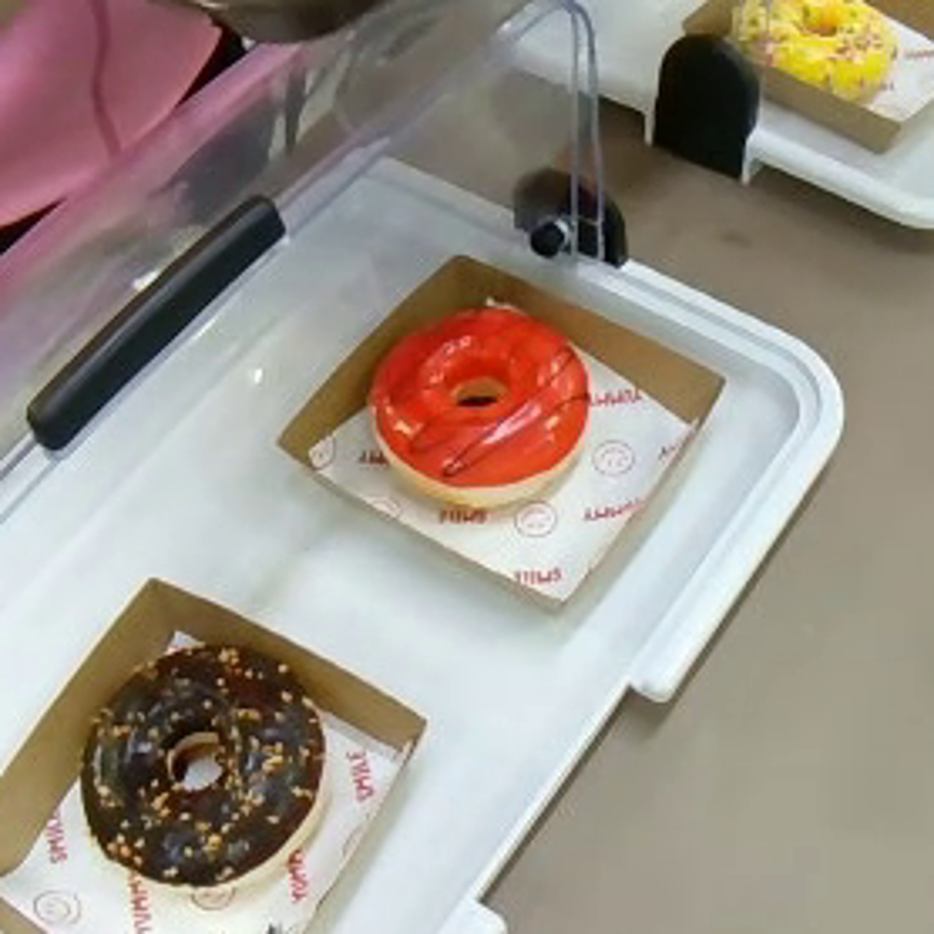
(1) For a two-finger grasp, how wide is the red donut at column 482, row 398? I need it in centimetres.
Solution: around 8.8 cm
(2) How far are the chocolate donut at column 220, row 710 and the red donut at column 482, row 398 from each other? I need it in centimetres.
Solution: around 17.1 cm
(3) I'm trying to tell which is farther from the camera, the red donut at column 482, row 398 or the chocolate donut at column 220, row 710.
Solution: the red donut
